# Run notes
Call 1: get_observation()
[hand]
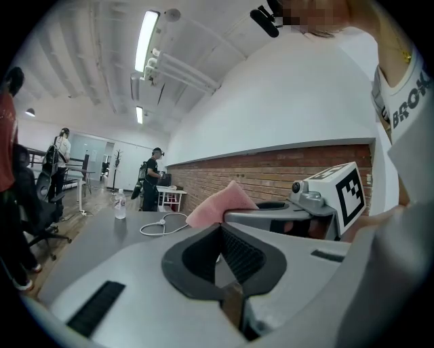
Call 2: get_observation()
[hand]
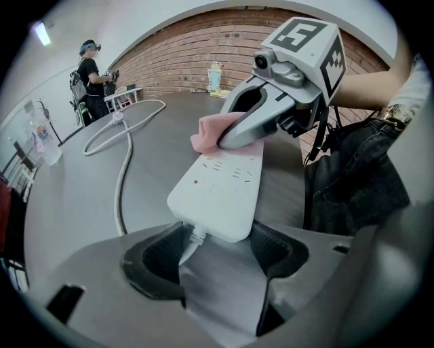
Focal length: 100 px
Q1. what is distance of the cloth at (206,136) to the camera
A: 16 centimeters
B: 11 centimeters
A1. B

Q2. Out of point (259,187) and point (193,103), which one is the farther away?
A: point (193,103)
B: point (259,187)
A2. A

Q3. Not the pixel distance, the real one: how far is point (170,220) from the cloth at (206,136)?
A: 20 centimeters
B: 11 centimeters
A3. B

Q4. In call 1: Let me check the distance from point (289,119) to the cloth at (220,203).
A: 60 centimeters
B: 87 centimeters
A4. B

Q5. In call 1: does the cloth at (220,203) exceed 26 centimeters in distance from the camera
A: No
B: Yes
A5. A

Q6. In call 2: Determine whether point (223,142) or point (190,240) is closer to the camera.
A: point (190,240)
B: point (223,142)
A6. A

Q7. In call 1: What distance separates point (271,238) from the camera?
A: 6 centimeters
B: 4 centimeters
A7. A

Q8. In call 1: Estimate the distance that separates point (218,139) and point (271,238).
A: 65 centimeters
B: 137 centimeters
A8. B

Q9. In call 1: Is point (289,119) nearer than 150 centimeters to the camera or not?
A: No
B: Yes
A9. B

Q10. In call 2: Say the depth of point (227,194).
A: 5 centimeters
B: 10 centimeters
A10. B

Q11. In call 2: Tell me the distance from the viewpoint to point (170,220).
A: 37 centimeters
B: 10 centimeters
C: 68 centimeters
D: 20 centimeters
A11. B

